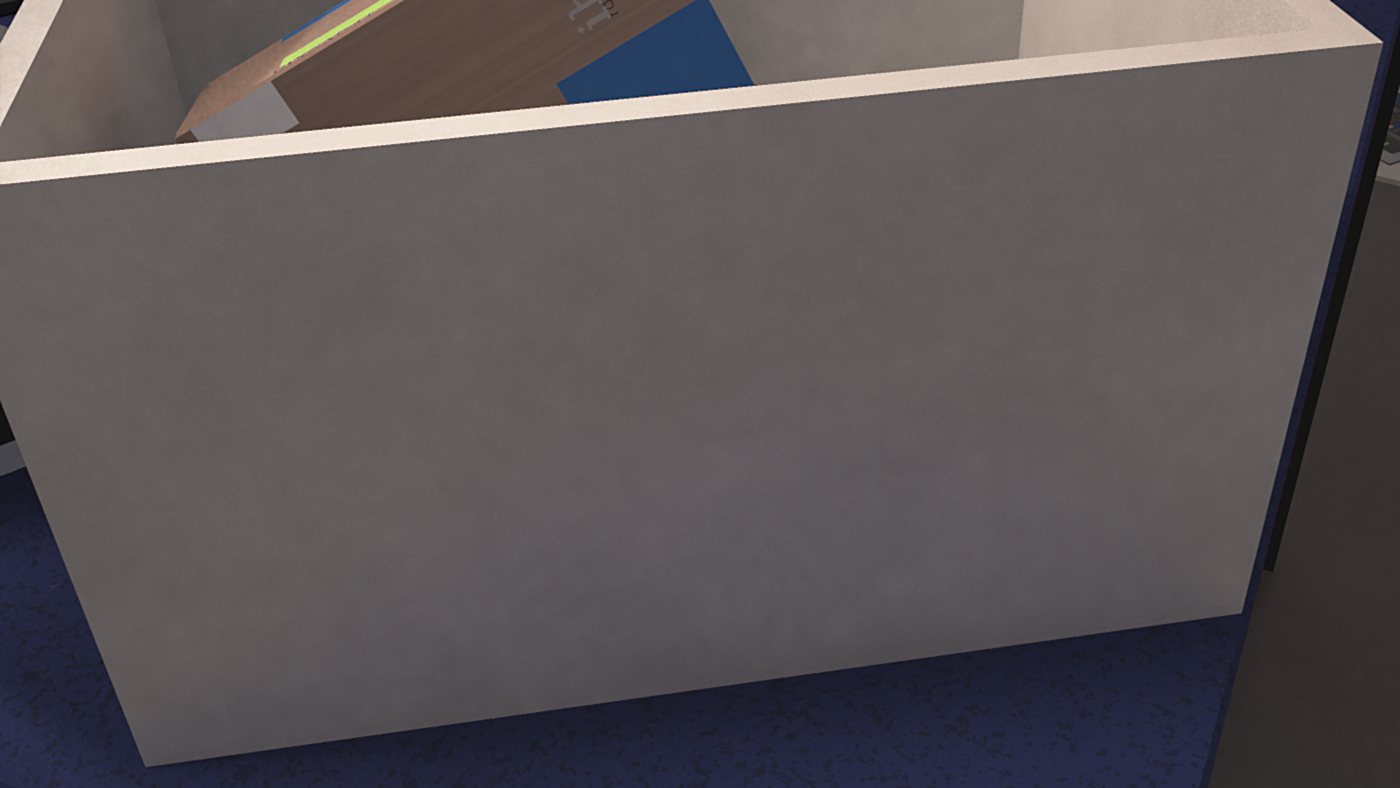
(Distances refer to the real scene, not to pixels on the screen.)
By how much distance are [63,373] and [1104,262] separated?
0.23m

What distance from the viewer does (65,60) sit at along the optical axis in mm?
364

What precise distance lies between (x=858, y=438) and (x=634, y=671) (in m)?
0.09

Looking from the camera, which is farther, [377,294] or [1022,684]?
[1022,684]

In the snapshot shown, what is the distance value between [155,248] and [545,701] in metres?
0.16

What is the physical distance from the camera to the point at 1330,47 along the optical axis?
0.32 metres

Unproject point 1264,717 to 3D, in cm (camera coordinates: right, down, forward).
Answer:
(44.2, 25.3, 117.5)

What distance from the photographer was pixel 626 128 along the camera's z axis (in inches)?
12.00

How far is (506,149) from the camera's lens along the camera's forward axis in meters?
0.30

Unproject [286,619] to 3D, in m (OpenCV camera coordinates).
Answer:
(-0.102, 0.055, 0.369)

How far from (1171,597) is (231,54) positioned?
330 mm

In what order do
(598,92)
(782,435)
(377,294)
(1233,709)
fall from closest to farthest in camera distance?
(377,294) → (782,435) → (598,92) → (1233,709)

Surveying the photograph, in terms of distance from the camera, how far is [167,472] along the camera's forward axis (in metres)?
0.34

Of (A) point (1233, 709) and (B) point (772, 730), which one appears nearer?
(B) point (772, 730)

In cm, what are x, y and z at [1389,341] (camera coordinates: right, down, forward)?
(72.1, -5.5, 157.1)

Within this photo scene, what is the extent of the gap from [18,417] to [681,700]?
0.18 meters

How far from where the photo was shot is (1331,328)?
1153 millimetres

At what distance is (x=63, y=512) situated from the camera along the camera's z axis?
0.34 meters

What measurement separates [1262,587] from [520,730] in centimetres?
104.1

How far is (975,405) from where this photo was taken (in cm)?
36.2

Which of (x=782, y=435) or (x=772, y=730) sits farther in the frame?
(x=772, y=730)

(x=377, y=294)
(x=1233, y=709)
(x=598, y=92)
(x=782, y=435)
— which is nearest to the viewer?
(x=377, y=294)

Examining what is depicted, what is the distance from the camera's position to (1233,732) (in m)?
1.17
